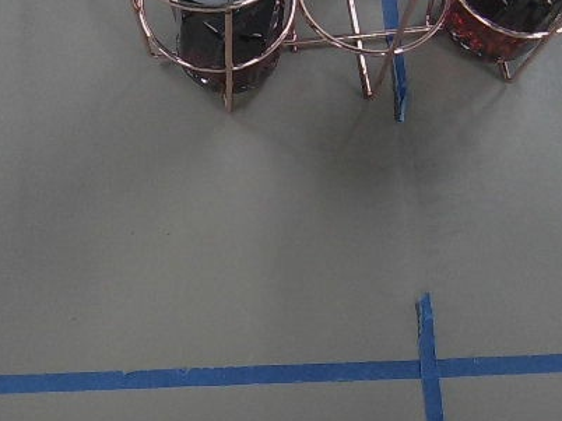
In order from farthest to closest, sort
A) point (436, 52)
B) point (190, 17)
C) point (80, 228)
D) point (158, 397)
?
1. point (436, 52)
2. point (80, 228)
3. point (158, 397)
4. point (190, 17)

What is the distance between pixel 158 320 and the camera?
36.3cm

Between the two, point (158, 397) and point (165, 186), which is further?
point (165, 186)

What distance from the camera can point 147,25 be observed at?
0.404 metres

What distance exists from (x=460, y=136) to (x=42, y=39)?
0.270m

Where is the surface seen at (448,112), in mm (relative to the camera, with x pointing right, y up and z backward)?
(103, 61, -404)

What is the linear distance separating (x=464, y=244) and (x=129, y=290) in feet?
0.639

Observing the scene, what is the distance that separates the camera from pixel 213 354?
359 mm

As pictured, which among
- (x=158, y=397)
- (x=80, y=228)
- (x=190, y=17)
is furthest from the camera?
(x=80, y=228)

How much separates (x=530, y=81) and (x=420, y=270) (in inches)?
5.63

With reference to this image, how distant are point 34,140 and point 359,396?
242 millimetres

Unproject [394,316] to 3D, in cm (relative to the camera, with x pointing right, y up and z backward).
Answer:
(6.4, -6.0, -36.9)

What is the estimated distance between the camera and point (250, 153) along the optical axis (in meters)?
0.393

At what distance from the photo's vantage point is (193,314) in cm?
36.5

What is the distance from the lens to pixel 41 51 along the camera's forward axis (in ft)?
1.334

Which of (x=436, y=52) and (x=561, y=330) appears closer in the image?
(x=561, y=330)

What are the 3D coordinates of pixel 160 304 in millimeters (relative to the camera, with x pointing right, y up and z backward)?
(-68, -53, -366)

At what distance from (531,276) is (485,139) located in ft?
0.283

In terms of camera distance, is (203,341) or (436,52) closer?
(203,341)

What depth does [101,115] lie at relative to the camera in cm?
39.6

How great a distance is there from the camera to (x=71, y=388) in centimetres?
35.2

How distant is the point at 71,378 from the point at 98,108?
0.527ft

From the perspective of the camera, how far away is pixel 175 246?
1.231ft
